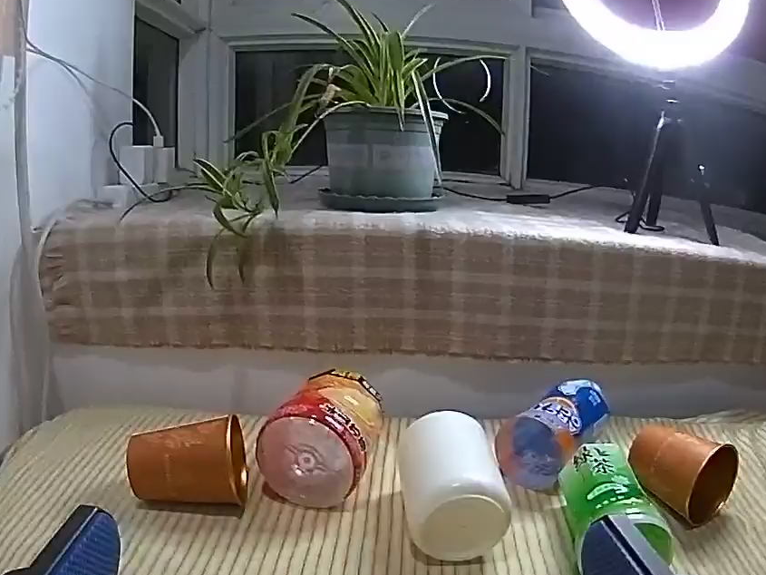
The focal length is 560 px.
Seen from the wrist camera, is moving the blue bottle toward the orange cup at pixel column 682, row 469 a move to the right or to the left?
right
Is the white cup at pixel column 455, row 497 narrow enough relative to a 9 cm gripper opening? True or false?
true
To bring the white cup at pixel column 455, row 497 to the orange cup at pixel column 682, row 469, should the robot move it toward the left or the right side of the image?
right
